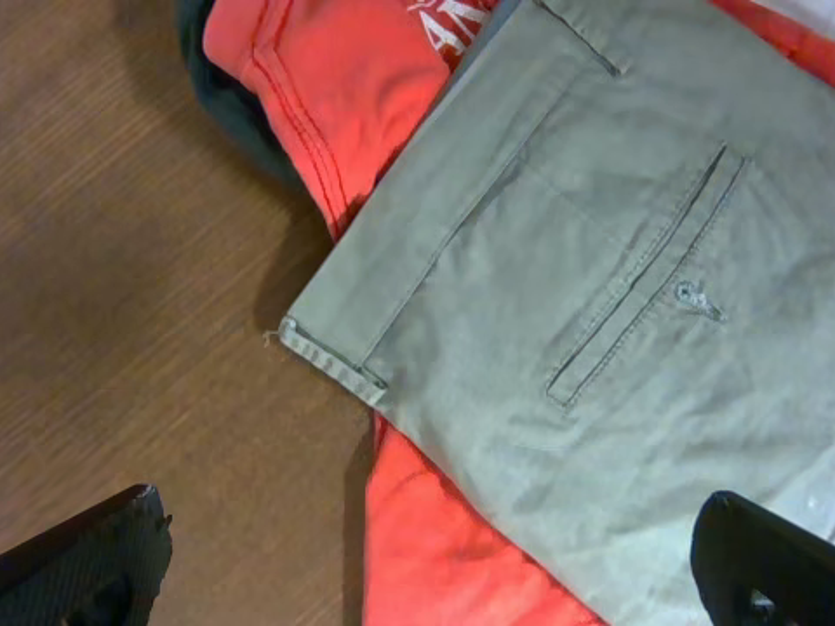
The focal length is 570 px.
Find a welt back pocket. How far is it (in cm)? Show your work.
Location: (618, 319)
Opposite edges: (555, 402), (737, 154)
Span in pixels = sqrt((737 - 555)^2 + (402 - 154)^2) = 308 px
Physical span: about 13.5 cm
Depth = focal length * physical span / span in pixels = 570 * 13.5 / 308 = 25.0 cm
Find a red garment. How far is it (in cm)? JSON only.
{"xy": [340, 63], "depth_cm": 21.4}
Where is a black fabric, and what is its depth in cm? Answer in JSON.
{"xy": [228, 101], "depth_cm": 21.4}
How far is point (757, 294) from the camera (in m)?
0.242
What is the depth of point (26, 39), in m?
0.254
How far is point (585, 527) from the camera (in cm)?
23.3
